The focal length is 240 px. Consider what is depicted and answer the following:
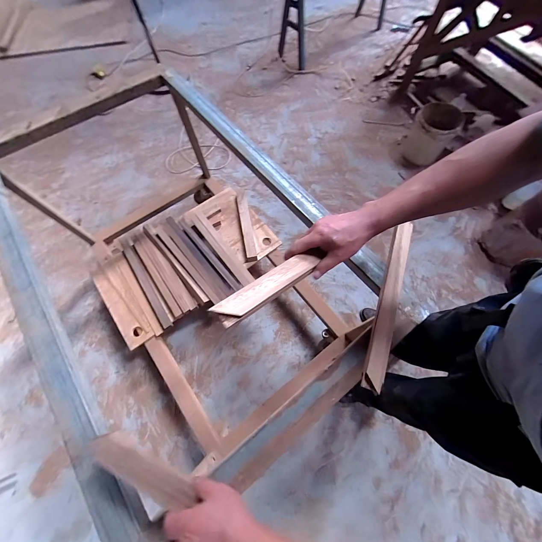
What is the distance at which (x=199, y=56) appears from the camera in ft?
6.66

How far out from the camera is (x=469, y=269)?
1.30 metres

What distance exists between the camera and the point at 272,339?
1.20m

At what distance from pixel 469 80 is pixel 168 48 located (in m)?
2.33

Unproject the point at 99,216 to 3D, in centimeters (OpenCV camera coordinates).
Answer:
(-103.0, -32.8, 146.8)

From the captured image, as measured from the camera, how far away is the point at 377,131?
1732 millimetres

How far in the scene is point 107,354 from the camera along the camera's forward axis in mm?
1168

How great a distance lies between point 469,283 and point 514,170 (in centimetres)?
121.3

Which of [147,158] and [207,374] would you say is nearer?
[207,374]

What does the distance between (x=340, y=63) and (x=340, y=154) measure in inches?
38.64

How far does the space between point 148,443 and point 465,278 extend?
1.70m

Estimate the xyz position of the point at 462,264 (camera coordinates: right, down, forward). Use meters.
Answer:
(1.031, -0.033, 1.316)

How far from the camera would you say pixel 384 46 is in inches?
82.03

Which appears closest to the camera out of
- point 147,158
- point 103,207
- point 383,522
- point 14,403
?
point 383,522

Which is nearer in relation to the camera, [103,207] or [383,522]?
[383,522]

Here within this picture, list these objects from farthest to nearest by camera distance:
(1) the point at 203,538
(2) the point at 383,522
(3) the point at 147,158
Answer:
(3) the point at 147,158 → (2) the point at 383,522 → (1) the point at 203,538

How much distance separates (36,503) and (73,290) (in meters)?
0.89

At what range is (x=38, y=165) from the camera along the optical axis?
158.4 cm

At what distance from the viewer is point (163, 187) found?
59.63 inches

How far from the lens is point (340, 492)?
97.4 centimetres

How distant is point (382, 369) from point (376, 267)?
0.722ft

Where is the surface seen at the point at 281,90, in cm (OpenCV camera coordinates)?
(8.5, -140.9, 190.9)

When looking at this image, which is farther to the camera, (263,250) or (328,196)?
(328,196)
